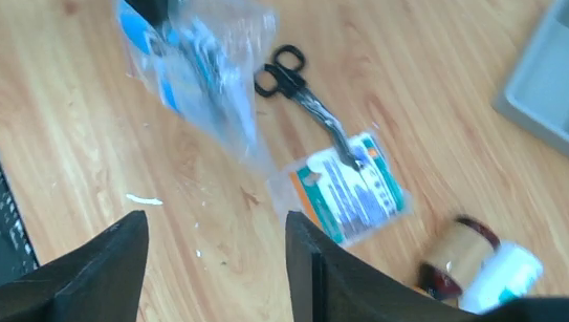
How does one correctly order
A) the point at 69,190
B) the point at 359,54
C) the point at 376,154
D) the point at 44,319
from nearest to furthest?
1. the point at 44,319
2. the point at 69,190
3. the point at 376,154
4. the point at 359,54

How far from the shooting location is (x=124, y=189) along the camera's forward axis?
41.4 cm

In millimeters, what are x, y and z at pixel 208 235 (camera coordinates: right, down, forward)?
(-73, 70, 423)

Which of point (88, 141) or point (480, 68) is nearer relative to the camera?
point (88, 141)

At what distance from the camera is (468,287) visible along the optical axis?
42.1 cm

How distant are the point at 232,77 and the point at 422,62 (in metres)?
0.368

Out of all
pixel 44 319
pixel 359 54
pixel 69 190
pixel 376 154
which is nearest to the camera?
pixel 44 319

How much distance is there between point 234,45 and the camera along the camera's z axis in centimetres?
17.0

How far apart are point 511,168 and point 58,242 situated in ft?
1.500

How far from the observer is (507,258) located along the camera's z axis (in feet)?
1.411

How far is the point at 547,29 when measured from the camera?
0.485 meters

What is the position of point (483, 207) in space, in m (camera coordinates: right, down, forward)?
(0.199, 0.047, 0.479)

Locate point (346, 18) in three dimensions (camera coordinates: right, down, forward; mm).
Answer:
(64, -150, 483)

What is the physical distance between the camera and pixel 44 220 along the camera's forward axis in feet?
1.297

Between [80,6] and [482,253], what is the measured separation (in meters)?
0.450

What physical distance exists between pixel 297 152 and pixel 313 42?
0.386 feet

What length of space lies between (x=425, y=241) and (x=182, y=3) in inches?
14.46

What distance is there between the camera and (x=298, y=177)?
1.465 feet

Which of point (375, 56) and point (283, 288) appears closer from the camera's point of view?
point (283, 288)

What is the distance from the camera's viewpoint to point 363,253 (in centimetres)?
44.8

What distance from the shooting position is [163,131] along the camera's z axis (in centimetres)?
42.9

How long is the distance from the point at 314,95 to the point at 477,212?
0.661ft

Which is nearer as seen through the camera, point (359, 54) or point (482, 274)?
point (482, 274)
